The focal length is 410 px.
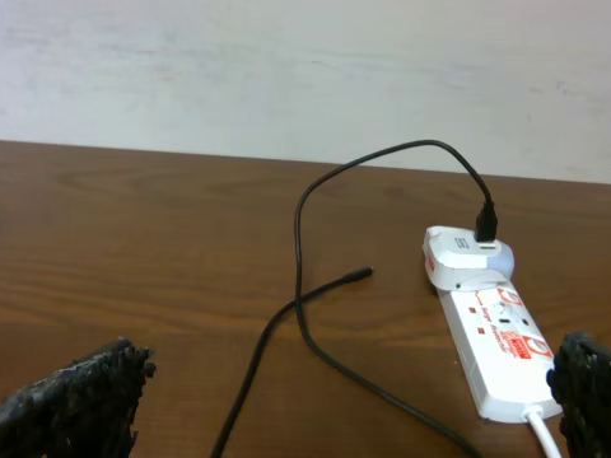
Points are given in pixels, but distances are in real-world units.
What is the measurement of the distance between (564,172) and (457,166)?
16.5cm

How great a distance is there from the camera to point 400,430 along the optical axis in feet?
0.850

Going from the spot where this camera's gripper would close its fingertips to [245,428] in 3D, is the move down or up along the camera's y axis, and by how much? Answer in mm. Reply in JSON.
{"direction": "down", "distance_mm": 91}

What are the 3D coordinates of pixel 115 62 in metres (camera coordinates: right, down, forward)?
(-0.252, -0.221, 0.566)

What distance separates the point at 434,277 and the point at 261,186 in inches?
11.14

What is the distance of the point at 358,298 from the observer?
36.7cm

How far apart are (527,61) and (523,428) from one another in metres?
0.470

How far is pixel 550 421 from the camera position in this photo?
0.250m

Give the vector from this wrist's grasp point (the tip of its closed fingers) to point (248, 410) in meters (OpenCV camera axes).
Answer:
(-0.044, 0.084, 0.179)

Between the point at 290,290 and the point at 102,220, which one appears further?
the point at 102,220

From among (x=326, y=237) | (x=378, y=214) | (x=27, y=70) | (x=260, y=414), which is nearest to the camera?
(x=260, y=414)

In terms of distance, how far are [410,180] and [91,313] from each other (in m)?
0.425

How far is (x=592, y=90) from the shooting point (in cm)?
53.6

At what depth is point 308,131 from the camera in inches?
23.51

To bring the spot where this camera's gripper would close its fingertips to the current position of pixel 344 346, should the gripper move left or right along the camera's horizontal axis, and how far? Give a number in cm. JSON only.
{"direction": "right", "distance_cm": 2.3}

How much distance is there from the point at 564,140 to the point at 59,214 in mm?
669

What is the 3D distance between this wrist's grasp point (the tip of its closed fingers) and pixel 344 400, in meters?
0.202

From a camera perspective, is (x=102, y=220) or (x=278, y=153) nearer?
(x=102, y=220)

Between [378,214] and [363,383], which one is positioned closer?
[363,383]

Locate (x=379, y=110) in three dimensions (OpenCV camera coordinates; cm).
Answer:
(10.5, -16.7, 57.3)

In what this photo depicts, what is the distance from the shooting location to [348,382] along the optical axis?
29.1 cm

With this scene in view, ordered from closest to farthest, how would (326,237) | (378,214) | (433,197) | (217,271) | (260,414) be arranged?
1. (260,414)
2. (217,271)
3. (326,237)
4. (378,214)
5. (433,197)

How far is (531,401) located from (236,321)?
0.222 metres

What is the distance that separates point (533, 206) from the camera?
0.526 metres

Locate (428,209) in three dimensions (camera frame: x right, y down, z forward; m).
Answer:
(0.156, -0.025, 0.514)

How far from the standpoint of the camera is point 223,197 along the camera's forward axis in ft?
1.714

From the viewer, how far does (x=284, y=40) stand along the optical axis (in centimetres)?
53.6
